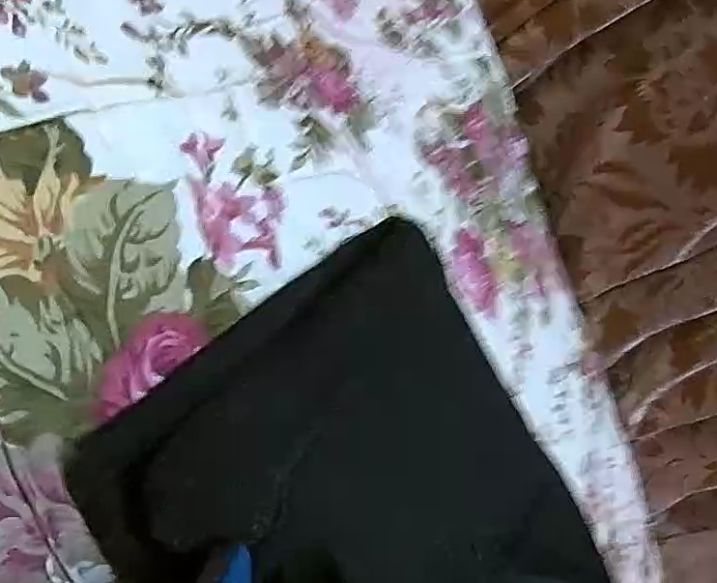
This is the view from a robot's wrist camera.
depth margin the surface at [642, 132] over the surface at [341, 421] - 28 cm
the surface at [582, 422] distance from viewpoint - 45 cm
the surface at [423, 241] depth value - 27 cm
